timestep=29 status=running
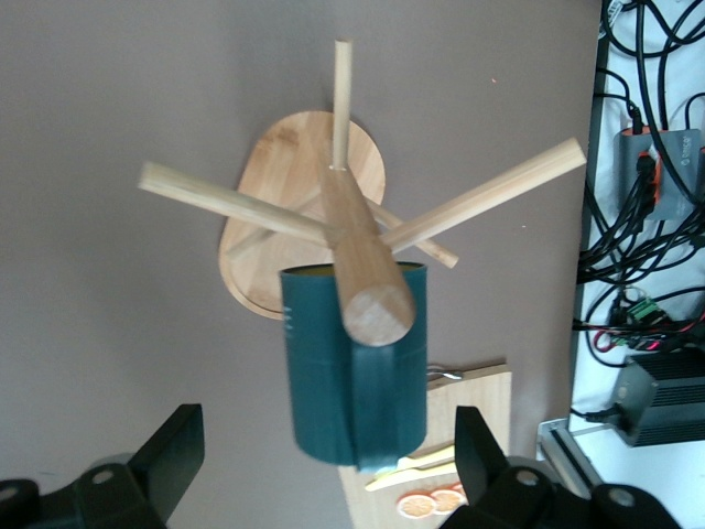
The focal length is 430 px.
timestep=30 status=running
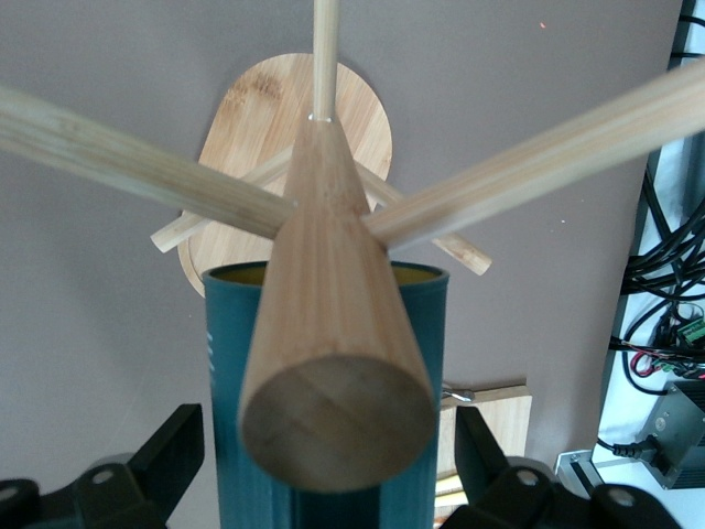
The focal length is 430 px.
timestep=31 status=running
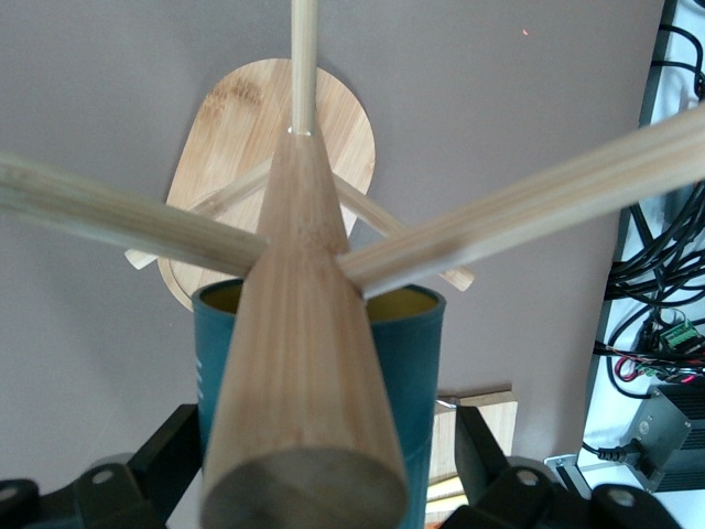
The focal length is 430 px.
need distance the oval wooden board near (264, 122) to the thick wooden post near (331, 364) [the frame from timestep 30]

281 millimeters.

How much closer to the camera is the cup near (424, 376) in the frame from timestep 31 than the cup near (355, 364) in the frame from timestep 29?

56 millimeters.

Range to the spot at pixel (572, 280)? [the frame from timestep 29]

501 millimeters.

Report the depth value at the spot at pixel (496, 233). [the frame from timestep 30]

368 millimeters.

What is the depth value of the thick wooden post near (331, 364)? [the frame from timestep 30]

48 millimeters.

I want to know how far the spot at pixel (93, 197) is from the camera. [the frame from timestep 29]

392 millimeters.

